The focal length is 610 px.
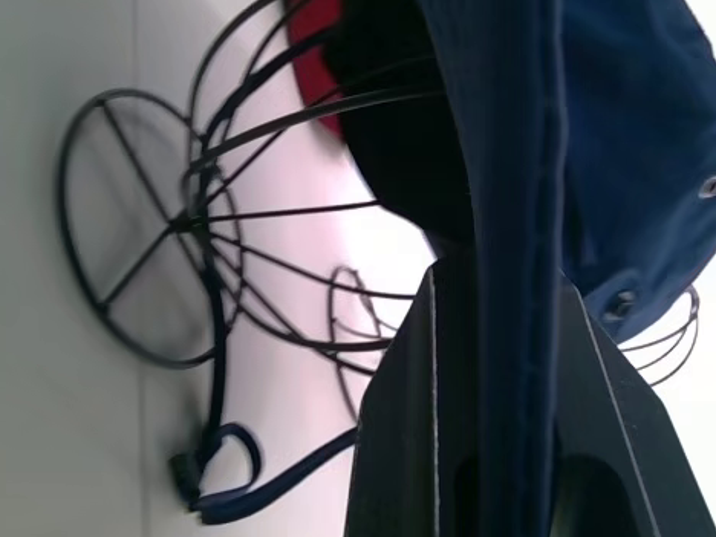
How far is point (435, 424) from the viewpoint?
6.5 centimetres

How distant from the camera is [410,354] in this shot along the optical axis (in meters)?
0.07

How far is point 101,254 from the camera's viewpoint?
221 millimetres

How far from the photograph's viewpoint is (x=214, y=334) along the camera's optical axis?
0.844ft

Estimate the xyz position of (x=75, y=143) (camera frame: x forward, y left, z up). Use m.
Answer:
(0.221, 0.102, 0.046)

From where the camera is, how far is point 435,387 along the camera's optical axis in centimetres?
6.8

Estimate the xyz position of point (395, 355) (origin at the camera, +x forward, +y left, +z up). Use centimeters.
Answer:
(7.3, -0.5, -1.0)

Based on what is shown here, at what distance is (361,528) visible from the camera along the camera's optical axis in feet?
0.20

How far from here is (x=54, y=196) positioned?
20.7 centimetres

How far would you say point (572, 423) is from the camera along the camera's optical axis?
2.47 inches

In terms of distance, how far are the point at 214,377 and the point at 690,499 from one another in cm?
21.7

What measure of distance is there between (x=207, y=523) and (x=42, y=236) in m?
0.12

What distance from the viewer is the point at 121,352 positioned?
22.1 cm

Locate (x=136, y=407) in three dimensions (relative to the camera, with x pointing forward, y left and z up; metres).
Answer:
(0.222, 0.079, -0.049)
